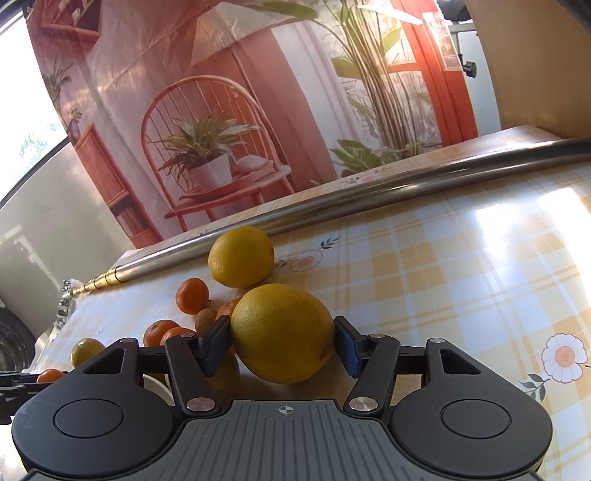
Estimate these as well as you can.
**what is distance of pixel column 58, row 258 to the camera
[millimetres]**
Pixel column 58, row 258 sits about 1027mm away.

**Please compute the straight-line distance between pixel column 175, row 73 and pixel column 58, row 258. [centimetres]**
Looks like 106.2cm.

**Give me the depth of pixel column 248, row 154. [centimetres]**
Somewhere near 68.6cm.

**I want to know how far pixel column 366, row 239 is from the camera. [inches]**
Looks like 9.2in.

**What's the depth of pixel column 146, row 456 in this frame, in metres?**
Close to 0.038m.

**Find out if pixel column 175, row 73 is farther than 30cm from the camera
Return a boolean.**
True

